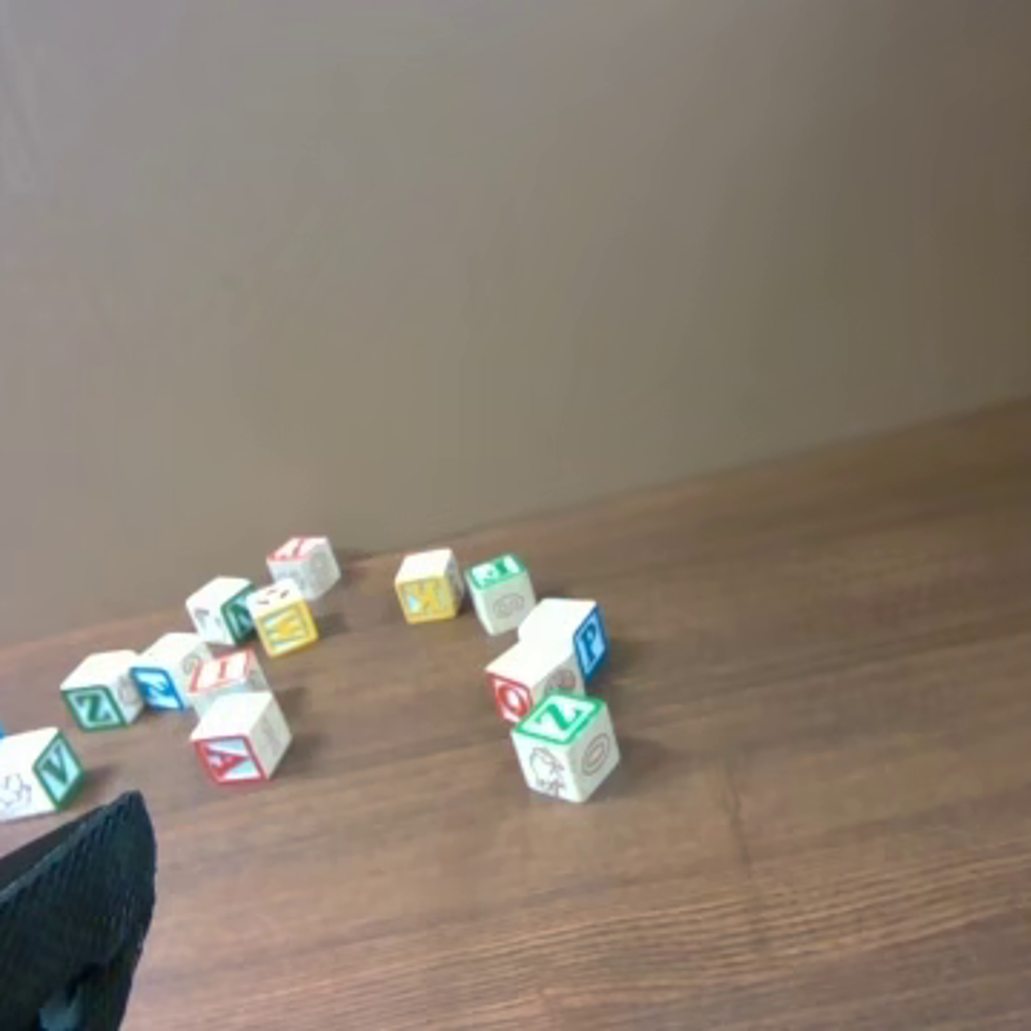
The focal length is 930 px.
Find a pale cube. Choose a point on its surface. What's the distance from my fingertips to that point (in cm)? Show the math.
Where the fingertips would meet: at (599, 854), depth ≈ 9.5 cm
Pale cube: at (568, 754), depth ≈ 37.1 cm
Forward = object depth - fingertip depth = 37.1 - 9.5 = 27.6 cm
Right of the fingertips ≈ -1.3 cm
Down from the fingertips ≈ 6.2 cm
Total distance = sqrt(forward^2 + right^2 + down^2) = sqrt(27.6^2 + (-1.3)^2 + 6.2^2) = 28.3 cm
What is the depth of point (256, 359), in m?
0.58
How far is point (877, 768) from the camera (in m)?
0.36
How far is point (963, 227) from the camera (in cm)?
59.5
